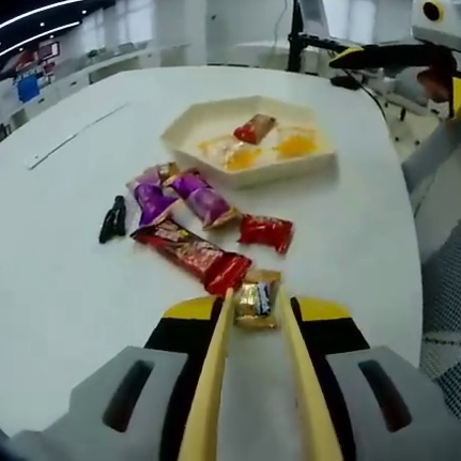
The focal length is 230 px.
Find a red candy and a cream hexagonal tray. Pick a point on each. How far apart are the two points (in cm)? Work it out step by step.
Red candy: pixel (271, 231), depth ≈ 17.3 cm
Cream hexagonal tray: pixel (213, 119), depth ≈ 33.4 cm
Gap in the image plane ≈ 16.9 cm
Depth gap = 33.4 - 17.3 = 16.1 cm
Straight-line distance = sqrt(gap in the image plane^2 + depth gap^2) = sqrt(16.9^2 + 16.1^2) = 23.3 cm
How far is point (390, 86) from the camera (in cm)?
207.9
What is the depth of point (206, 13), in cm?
352.2
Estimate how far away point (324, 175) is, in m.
0.246
